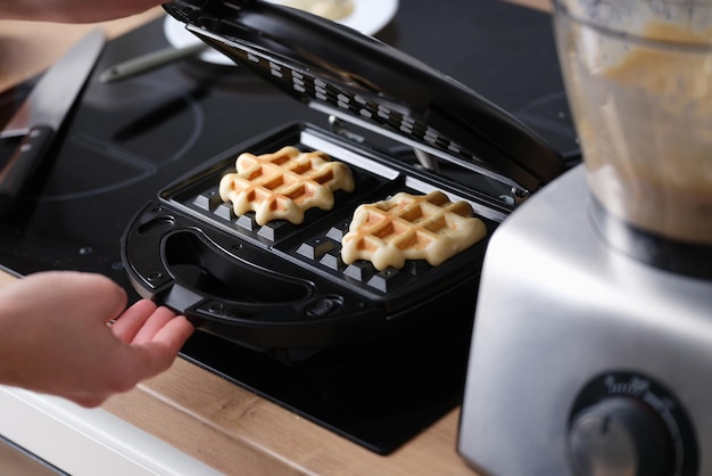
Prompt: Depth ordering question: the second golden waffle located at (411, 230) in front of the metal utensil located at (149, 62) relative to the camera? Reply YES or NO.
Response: YES.

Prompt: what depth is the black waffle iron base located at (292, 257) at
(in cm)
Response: 104.8 cm.

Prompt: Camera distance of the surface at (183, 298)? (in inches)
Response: 39.9 in.

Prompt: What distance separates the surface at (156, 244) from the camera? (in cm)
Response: 106.8 cm.

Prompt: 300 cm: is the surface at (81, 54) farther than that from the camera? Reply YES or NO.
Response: NO.

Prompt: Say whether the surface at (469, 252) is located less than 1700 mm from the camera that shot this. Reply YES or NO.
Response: YES.

